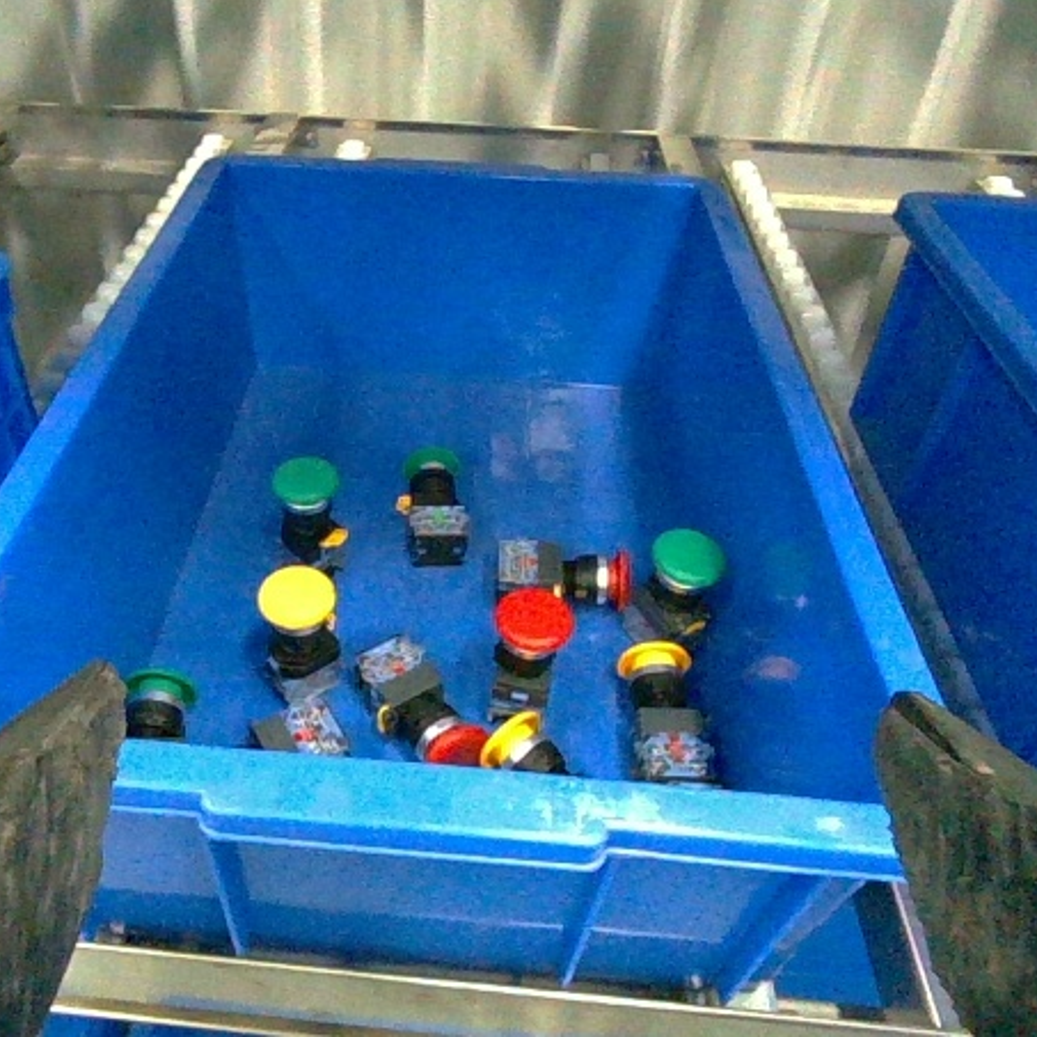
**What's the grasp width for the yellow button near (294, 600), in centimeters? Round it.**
4 cm

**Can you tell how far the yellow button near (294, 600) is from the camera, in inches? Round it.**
18 in

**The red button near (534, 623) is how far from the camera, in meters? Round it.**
0.46 m

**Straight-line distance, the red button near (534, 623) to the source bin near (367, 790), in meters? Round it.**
0.20 m

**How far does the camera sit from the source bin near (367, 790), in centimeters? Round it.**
28 cm

